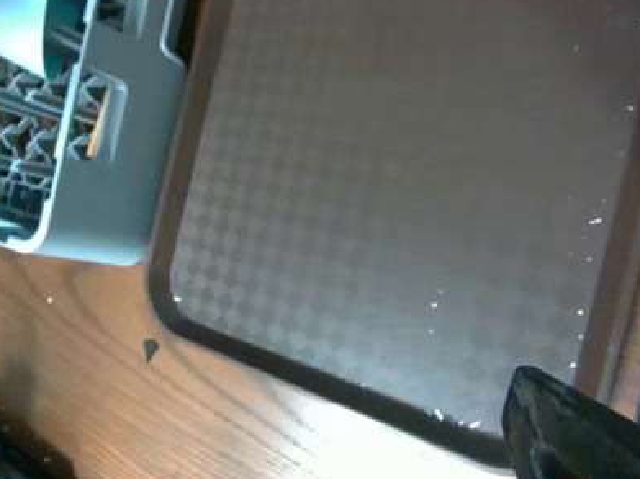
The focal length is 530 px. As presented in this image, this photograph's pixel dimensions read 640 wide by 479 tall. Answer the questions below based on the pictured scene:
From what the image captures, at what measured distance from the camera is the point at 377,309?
338 mm

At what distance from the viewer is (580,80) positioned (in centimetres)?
30.3

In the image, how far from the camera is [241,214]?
15.08 inches

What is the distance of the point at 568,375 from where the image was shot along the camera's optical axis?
296 millimetres

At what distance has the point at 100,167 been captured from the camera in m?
0.362

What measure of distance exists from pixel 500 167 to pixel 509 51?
0.067 metres

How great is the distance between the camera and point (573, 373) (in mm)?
295

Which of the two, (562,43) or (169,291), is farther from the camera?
(169,291)

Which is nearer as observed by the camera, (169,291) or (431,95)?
(431,95)

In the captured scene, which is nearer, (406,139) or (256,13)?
(406,139)

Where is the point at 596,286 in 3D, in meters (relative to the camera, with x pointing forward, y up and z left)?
(0.294, -0.023, -0.138)

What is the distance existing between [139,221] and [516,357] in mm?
274

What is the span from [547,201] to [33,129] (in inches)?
16.71

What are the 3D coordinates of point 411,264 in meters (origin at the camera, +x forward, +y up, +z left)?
(0.332, -0.014, -0.053)

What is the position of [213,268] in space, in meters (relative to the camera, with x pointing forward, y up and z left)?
(0.390, -0.022, 0.080)

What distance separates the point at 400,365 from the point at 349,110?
165mm

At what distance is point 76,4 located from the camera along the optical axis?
0.367 meters

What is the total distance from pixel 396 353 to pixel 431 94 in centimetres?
15.9

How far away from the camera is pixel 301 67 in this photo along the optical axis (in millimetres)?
372

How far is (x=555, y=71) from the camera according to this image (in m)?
0.308

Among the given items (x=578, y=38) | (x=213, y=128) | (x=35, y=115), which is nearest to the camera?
(x=578, y=38)

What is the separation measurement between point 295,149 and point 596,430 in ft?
1.010

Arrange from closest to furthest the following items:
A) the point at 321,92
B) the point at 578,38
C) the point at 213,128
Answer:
the point at 578,38, the point at 321,92, the point at 213,128
